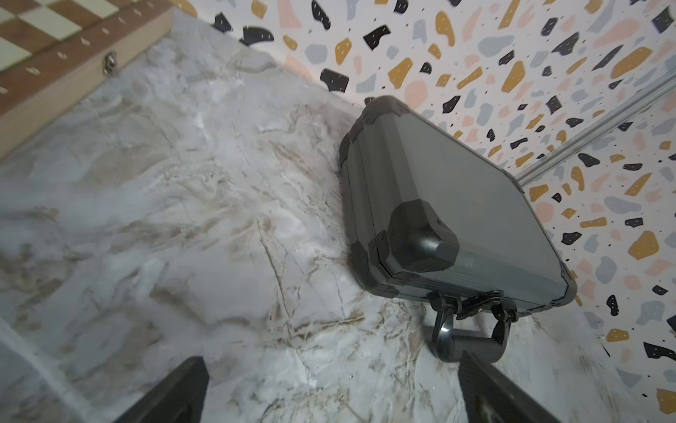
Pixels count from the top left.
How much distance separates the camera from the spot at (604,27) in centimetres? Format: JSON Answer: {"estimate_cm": 50.9}
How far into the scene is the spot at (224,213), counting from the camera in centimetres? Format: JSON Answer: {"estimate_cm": 22.9}
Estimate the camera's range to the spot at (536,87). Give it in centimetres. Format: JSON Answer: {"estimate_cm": 58.4}
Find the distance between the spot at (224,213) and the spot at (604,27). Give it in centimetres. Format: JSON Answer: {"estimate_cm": 74.2}
